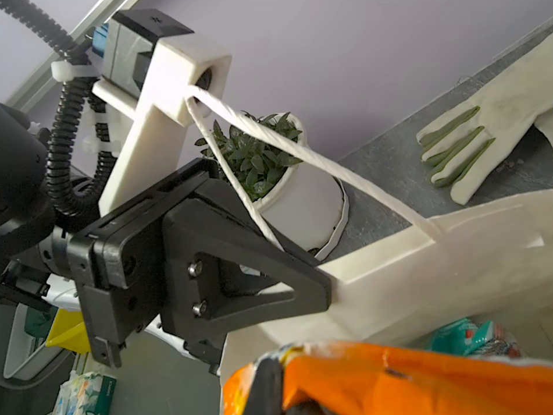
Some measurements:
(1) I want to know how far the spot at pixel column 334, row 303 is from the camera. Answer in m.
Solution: Approximately 0.186 m.
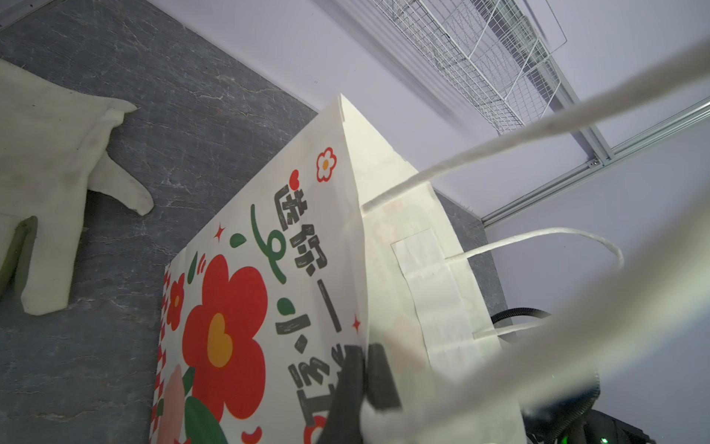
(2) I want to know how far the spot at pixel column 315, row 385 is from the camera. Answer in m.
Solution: Approximately 0.108 m.
